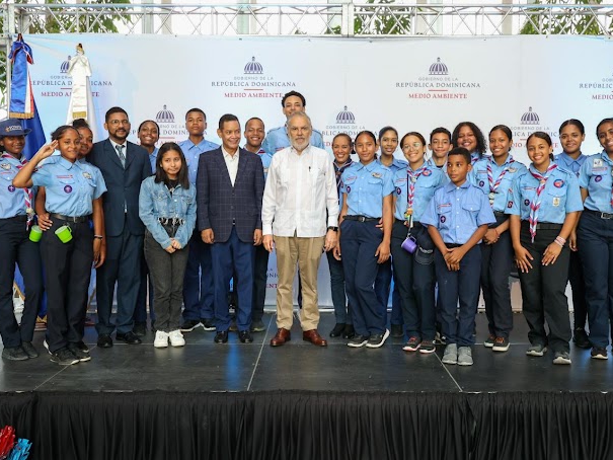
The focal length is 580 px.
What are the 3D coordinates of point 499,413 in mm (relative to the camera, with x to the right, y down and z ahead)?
(950, 908, 2847)

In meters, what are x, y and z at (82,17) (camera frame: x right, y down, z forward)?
(-2.36, -2.24, 6.13)

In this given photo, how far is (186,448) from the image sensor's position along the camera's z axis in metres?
2.83

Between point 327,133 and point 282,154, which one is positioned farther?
point 327,133

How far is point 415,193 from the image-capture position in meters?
3.87

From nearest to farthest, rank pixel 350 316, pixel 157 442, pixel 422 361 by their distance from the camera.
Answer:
pixel 157 442
pixel 422 361
pixel 350 316

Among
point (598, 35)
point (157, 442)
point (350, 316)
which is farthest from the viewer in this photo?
point (598, 35)

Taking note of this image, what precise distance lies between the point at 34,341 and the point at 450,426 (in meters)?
3.01

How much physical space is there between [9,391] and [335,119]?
12.2ft

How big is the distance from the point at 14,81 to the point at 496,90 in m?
4.29

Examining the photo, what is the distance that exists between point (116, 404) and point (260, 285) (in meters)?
1.75

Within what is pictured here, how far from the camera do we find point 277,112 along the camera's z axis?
5.64m

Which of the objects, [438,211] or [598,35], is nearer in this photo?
[438,211]

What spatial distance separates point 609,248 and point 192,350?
2.81 meters

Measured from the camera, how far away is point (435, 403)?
112 inches

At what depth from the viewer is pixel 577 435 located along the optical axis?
2833mm

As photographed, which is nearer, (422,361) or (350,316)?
(422,361)

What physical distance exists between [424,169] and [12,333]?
9.46ft

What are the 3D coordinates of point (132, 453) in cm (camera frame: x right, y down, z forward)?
(-85, 109, 284)

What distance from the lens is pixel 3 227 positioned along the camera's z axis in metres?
3.65

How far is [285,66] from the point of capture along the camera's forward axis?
5.58m

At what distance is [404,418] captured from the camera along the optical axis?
283 centimetres

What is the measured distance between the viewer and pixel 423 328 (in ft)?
12.8
